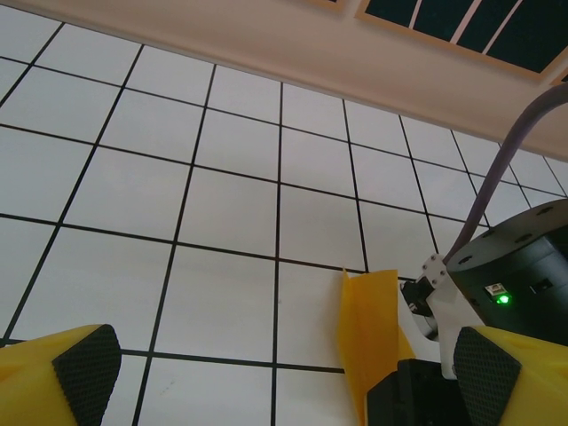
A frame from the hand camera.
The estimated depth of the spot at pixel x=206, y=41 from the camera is 0.515 metres.
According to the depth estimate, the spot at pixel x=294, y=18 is 0.489 metres from the camera.
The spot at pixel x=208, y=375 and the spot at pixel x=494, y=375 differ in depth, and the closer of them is the spot at pixel x=494, y=375.
